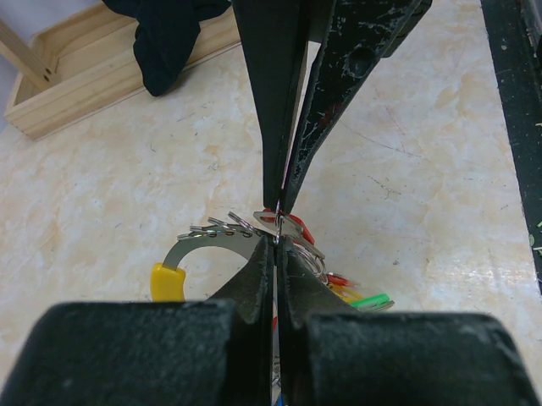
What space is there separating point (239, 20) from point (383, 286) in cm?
20.0

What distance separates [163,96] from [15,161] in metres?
0.24

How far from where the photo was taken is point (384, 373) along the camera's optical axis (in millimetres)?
30

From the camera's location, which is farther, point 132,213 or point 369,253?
point 132,213

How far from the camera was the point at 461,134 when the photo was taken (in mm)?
278

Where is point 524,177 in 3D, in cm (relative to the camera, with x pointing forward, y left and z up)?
(26.0, -19.8, 2.1)

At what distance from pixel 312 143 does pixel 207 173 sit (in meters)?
0.24

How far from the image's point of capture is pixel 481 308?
8.23 inches

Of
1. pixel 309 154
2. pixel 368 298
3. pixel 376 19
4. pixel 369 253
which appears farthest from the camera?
pixel 369 253

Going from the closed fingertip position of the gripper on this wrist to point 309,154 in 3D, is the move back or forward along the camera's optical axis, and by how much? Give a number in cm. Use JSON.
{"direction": "back", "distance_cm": 2.5}

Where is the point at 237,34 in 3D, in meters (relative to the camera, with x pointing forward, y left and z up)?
(0.443, 0.051, 0.228)

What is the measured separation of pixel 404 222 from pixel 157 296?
185mm

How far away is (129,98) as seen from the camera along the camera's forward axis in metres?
0.47

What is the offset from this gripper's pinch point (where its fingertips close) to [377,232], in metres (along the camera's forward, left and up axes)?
(0.107, -0.078, -0.003)

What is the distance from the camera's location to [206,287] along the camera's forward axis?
27.7 cm

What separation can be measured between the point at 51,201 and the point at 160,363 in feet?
1.50

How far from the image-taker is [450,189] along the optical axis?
25.6 centimetres

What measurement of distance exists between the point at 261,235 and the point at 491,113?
0.822 ft

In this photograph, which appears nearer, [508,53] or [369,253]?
[369,253]

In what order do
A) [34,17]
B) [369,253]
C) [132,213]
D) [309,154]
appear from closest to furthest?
[309,154], [369,253], [132,213], [34,17]

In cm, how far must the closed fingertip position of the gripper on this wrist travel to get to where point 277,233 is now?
0.7

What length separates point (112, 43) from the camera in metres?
0.57

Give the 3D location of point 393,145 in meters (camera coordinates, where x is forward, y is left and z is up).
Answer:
(0.293, -0.105, 0.051)

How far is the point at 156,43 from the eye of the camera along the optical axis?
0.40 m

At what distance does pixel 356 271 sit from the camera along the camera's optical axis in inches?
9.66

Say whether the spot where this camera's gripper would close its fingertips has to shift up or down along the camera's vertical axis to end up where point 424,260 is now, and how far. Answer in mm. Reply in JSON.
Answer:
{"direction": "down", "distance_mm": 22}
